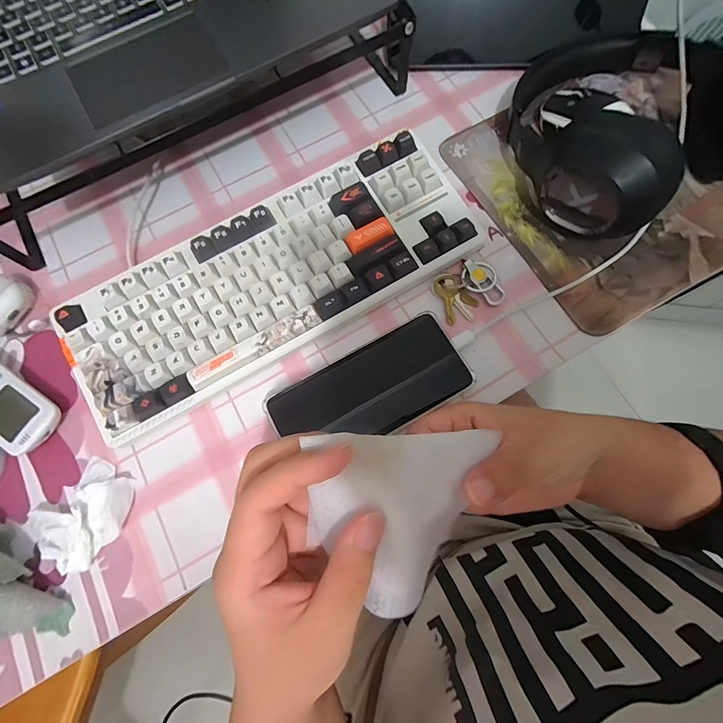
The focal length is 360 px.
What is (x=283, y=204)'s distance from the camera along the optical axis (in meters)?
0.316

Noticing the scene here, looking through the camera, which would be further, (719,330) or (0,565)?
(719,330)

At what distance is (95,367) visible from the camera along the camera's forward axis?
289 millimetres

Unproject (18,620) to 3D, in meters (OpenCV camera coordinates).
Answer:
(-0.242, 0.183, 0.251)

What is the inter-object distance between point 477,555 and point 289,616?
0.229 meters

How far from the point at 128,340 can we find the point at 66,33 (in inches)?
10.29

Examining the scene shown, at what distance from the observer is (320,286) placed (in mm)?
301

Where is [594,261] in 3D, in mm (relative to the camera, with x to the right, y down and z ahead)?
(211, -90, 320)

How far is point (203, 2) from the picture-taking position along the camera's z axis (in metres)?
0.305

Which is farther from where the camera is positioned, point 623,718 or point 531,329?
point 531,329

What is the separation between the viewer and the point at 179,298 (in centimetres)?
30.0

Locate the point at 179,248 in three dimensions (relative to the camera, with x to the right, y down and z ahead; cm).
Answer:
(-15.7, -9.8, 31.2)

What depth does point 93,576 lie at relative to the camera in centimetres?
27.3

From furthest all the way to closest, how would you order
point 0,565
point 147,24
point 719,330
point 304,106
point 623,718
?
point 719,330 > point 304,106 > point 147,24 > point 0,565 > point 623,718

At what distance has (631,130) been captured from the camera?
24.9 cm

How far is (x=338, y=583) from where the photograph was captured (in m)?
0.158

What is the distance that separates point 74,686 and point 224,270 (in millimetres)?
670

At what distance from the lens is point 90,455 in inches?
11.86

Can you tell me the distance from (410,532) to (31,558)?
0.311 metres

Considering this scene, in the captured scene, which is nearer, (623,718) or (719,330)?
(623,718)

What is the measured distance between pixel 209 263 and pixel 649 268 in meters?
0.383

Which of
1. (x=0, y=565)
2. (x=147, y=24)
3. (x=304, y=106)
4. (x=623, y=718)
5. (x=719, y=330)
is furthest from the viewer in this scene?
(x=719, y=330)

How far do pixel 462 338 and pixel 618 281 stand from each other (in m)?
0.150
